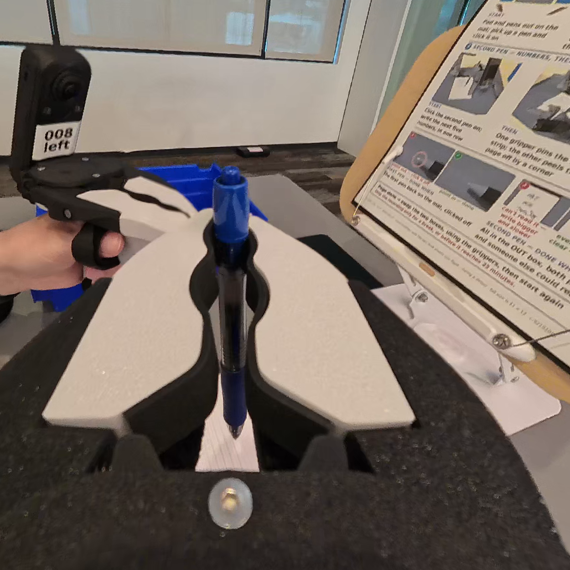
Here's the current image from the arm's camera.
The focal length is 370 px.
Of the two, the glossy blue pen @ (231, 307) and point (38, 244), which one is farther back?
Point (38, 244)
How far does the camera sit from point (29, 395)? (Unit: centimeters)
6.2 centimeters
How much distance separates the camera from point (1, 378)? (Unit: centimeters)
6.3 centimeters
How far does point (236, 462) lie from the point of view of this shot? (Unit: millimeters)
340 millimeters
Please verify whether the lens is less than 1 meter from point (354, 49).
No
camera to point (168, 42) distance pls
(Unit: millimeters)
2427 millimeters
